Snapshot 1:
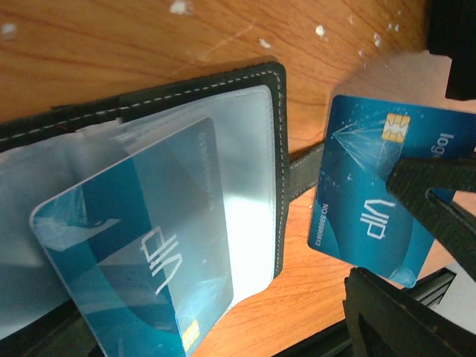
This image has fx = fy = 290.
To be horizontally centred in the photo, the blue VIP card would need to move right.
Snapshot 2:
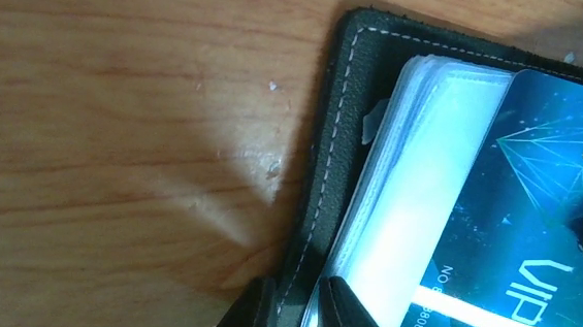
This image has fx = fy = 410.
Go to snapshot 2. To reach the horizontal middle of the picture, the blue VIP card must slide left.
